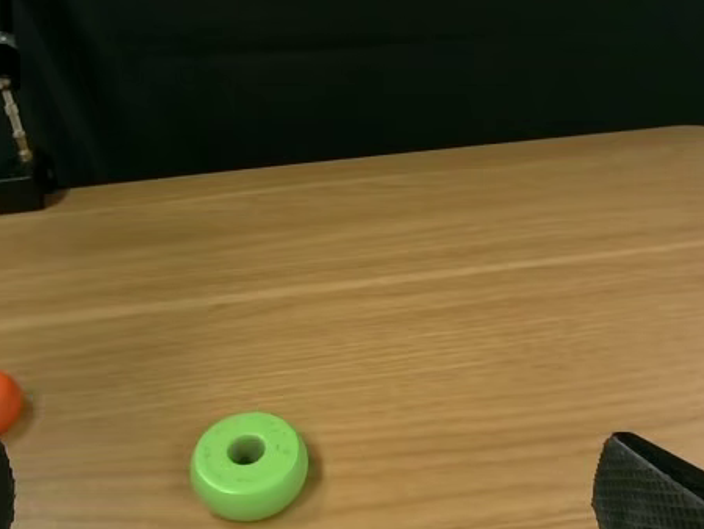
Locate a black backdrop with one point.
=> 355,25
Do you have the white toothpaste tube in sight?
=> Nope.
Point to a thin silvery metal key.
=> There isn't a thin silvery metal key in this view.
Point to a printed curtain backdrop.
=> I don't see the printed curtain backdrop anywhere in the frame.
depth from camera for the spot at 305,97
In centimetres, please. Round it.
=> Looks like 70 cm.
